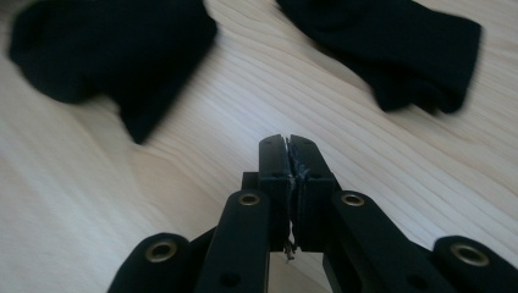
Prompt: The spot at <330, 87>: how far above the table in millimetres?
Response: ~0 millimetres

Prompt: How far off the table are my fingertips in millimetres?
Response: ~30 millimetres

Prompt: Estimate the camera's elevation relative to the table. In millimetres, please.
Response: ~135 millimetres

